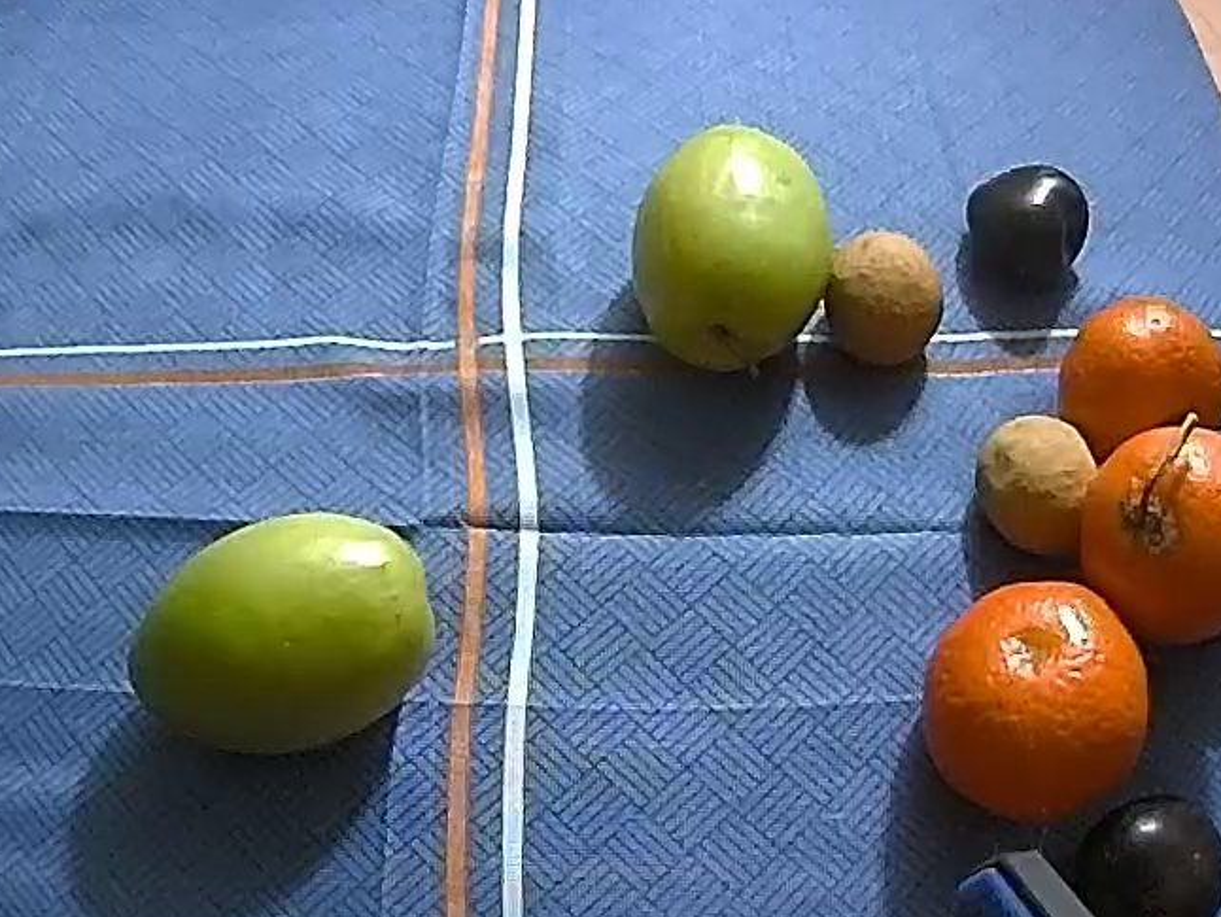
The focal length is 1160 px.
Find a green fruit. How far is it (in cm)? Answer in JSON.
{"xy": [288, 636], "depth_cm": 17.9}
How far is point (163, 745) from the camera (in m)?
0.205
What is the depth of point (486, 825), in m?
0.193
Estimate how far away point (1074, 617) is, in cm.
16.7
